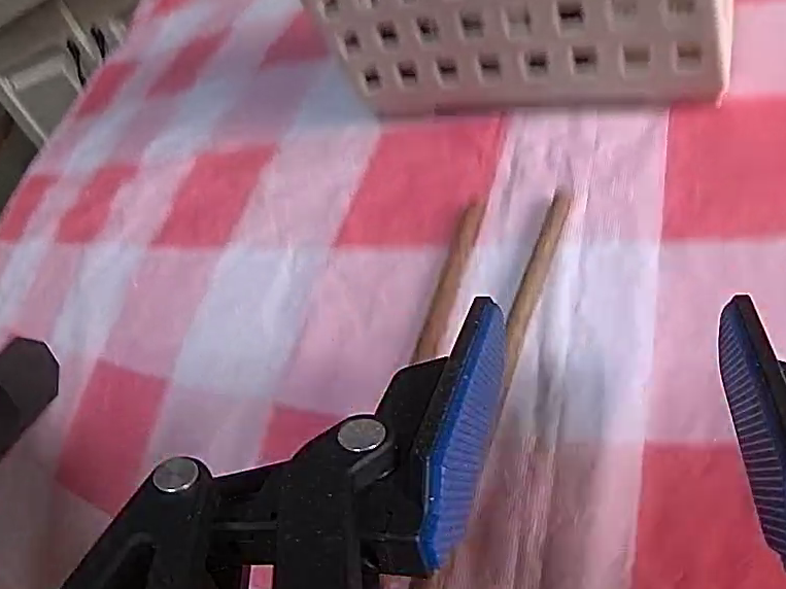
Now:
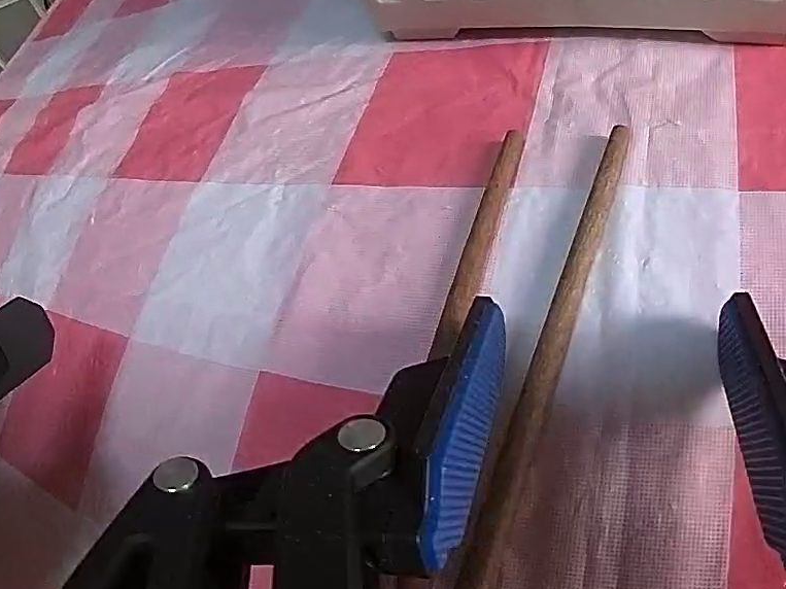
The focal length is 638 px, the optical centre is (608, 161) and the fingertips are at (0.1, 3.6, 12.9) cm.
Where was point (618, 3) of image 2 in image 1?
[561, 80]
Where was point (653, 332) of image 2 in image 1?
[578, 366]
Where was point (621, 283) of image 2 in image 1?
[556, 326]
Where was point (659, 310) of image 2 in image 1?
[584, 346]
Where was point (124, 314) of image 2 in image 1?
[163, 362]
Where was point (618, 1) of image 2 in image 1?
[560, 78]
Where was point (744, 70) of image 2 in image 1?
[674, 131]
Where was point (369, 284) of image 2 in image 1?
[360, 331]
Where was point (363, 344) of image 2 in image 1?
[354, 381]
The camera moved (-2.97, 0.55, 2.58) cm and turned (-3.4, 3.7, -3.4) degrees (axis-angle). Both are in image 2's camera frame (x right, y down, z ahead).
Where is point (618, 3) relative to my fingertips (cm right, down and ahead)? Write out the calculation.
Match in image 1: (561, 80)
Lens distortion: small
With the camera's turn undone = (561, 80) rotated by (3.4, -3.7, 3.4) degrees = (525, 37)
Disparity in x = 525 − 618 = -93 px
Pixels from centre = 525 − 608 = -83 px
Depth = (focal length × move right − pixels from centre × move ahead) / disparity = (638 × (-2.97) − (-83) × 2.58) / (-93) = (-1894.86 − (-214.14)) / (-93) = -1680.72 / (-93) = 18.1 cm
Right of the camera = (x − centre x) × depth / focal length = (618 − 608) × 18.1 / 638 = 0.3 cm
Down from the camera = (y − centre y) × depth / focal length = (3 − 161) × 18.1 / 638 = -4.5 cm
Offset = (right, down, depth) − fingertips = (0.3, -4.5, 18.1) − (0.1, 3.6, 12.9) = (0.2, -8.1, 5.2) cm
Is that point where the fingertips would close? no
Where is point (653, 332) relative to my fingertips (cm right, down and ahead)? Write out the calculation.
Match in image 1: (578, 366)
Lens distortion: small
With the camera's turn undone = (578, 366) rotated by (3.4, -3.7, 3.4) degrees = (527, 323)
Disparity in x = 527 − 653 = -126 px
Pixels from centre = 527 − 608 = -81 px
Depth = (focal length × move right − pixels from centre × move ahead) / disparity = (638 × (-2.97) − (-81) × 2.58) / (-126) = (-1894.86 − (-208.98)) / (-126) = -1685.88 / (-126) = 13.4 cm
Right of the camera = (x − centre x) × depth / focal length = (653 − 608) × 13.4 / 638 = 0.9 cm
Down from the camera = (y − centre y) × depth / focal length = (332 − 161) × 13.4 / 638 = 3.6 cm
Offset = (right, down, depth) − fingertips = (0.9, 3.6, 13.4) − (0.1, 3.6, 12.9) = (0.8, 0.0, 0.5) cm
Is that point where the fingertips would close? yes
